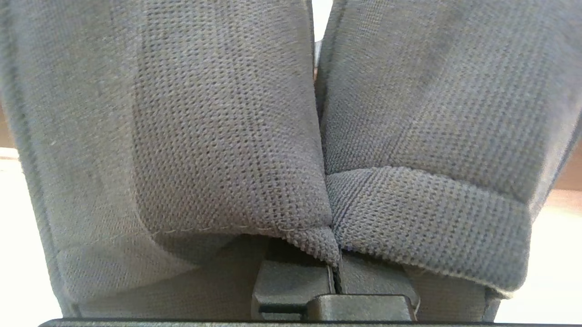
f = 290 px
> Which is closer to where the photo was taken from, point (13, 281) or point (560, 200)?
Options: point (13, 281) | point (560, 200)
point (13, 281)
> What's the depth of point (549, 297) in this frame?
Options: 49 centimeters | 78 centimeters
78 centimeters
> Given point (33, 261) and point (544, 243), return the one closer to the camera.
Options: point (544, 243) | point (33, 261)
point (33, 261)
> I'd like to know the distance between point (544, 243) and point (560, 200).
Options: 6 centimeters | 3 centimeters | 25 centimeters | 12 centimeters
25 centimeters
